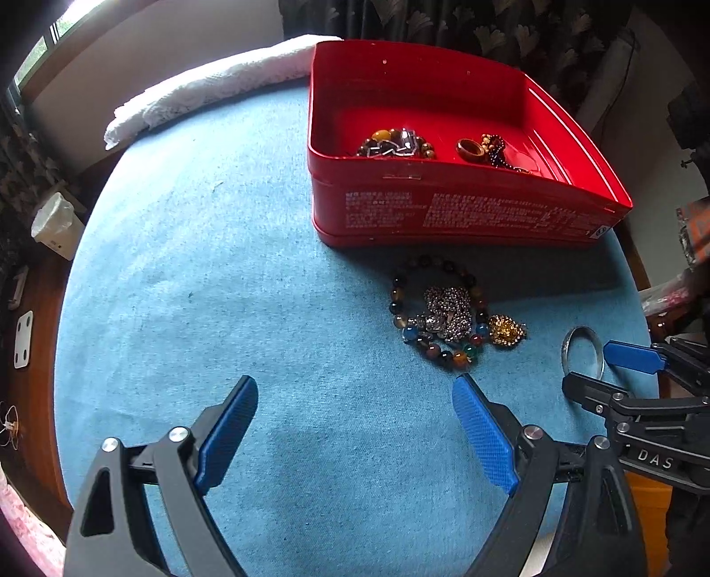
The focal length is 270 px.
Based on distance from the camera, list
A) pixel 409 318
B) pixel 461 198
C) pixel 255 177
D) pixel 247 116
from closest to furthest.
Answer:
pixel 461 198
pixel 409 318
pixel 255 177
pixel 247 116

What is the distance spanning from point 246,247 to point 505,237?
17.2cm

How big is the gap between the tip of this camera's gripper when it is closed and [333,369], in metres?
0.013

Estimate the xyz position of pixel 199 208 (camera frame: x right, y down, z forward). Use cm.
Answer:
(-11.8, -7.1, 17.5)

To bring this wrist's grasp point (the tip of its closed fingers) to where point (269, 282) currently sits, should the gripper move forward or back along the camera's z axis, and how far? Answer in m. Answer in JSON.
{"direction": "forward", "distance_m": 0.024}

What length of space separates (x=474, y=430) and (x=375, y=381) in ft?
0.199

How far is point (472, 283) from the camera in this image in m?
0.155

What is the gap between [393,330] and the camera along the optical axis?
0.486 ft

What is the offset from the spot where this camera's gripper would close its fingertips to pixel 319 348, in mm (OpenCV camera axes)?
(-18, -10, 12)

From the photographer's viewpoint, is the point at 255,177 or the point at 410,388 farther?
the point at 255,177

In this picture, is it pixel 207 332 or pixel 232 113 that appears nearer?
pixel 207 332

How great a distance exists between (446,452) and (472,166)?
0.470 ft

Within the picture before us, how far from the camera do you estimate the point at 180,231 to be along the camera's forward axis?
16.8cm

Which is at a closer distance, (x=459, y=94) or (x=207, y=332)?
(x=207, y=332)

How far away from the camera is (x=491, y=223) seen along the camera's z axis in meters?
0.146

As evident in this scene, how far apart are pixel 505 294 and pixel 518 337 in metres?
0.030

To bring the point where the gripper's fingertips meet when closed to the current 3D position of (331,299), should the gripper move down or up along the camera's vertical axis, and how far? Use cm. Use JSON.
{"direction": "up", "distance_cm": 3.6}

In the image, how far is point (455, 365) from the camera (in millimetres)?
140

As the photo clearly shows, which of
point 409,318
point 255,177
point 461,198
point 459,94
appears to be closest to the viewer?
point 461,198

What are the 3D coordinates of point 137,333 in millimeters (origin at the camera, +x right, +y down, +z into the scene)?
(-145, 22, 138)

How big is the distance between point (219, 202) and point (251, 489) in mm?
192

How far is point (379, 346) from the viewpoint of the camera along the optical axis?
0.144 m

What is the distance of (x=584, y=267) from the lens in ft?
0.558

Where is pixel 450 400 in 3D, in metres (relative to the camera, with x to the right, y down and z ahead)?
(0.052, 0.053, 0.133)

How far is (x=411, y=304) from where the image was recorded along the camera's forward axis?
0.498 ft

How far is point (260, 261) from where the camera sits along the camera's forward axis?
0.160 meters

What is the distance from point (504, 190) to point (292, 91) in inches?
10.73
